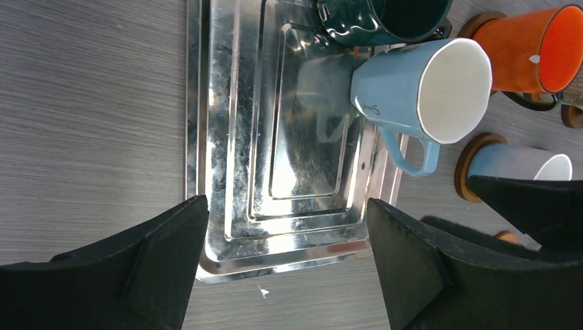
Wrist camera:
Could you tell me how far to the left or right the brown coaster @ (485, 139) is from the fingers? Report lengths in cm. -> right 28.4 cm
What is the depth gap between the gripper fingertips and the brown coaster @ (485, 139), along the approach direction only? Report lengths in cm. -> 22.4 cm
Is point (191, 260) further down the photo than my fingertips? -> yes
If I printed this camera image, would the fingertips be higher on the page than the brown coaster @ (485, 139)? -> no
